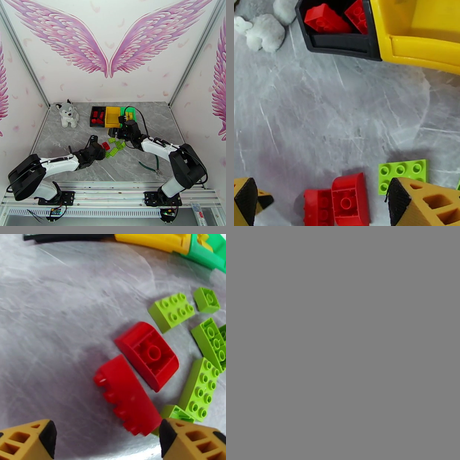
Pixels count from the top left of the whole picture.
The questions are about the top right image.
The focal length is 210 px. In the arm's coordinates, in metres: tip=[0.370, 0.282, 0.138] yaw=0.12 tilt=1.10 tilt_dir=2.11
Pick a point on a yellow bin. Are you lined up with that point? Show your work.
Yellow bin: pixel (434, 53)
Where the gripper would land, going straight down: (404, 180)
Error right in the image ~ 0.057 m
Error up in the image ~ 0.101 m
Image right, in the arm's axes = (cos(yaw), sin(yaw)) = (cos(0.12), sin(0.12)) = (0.993, 0.120)
Image up, in the arm's axes = (-sin(yaw), cos(yaw)) = (-0.120, 0.993)
Move = error right * image right + error up * image up = 0.057 * (0.993, 0.120) + 0.101 * (-0.120, 0.993) = (0.044, 0.107) m
Goal = tip + move = (0.370, 0.282) + (0.044, 0.107) = (0.414, 0.389) m
Distance to move = sqrt(0.044**2 + 0.107**2) = 0.116 m
Lined up (within 0.02 m)? 0.116 >= 0.02, so no
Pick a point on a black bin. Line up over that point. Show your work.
Black bin: pixel (335, 40)
Where the gripper would land, going straight down: (404, 180)
Error right in the image ~ -0.049 m
Error up in the image ~ 0.165 m
Image right, in the arm's axes = (cos(yaw), sin(yaw)) = (cos(0.12), sin(0.12)) = (0.993, 0.120)
Image up, in the arm's axes = (-sin(yaw), cos(yaw)) = (-0.120, 0.993)
Move = error right * image right + error up * image up = -0.049 * (0.993, 0.120) + 0.165 * (-0.120, 0.993) = (-0.068, 0.158) m
Goal = tip + move = (0.370, 0.282) + (-0.068, 0.158) = (0.302, 0.440) m
Distance to move = sqrt((-0.068)**2 + 0.158**2) = 0.172 m
Lined up before moving (within 0.02 m)? 0.172 >= 0.02, so no
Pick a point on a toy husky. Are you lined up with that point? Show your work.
Toy husky: pixel (240, 3)
Where the gripper would land, going straight down: (404, 180)
Error right in the image ~ -0.195 m
Error up in the image ~ 0.286 m
Image right, in the arm's axes = (cos(yaw), sin(yaw)) = (cos(0.12), sin(0.12)) = (0.993, 0.120)
Image up, in the arm's axes = (-sin(yaw), cos(yaw)) = (-0.120, 0.993)
Move = error right * image right + error up * image up = -0.195 * (0.993, 0.120) + 0.286 * (-0.120, 0.993) = (-0.228, 0.261) m
Goal = tip + move = (0.370, 0.282) + (-0.228, 0.261) = (0.142, 0.543) m
Distance to move = sqrt((-0.228)**2 + 0.261**2) = 0.347 m
Lined up (within 0.02 m)? 0.347 >= 0.02, so no
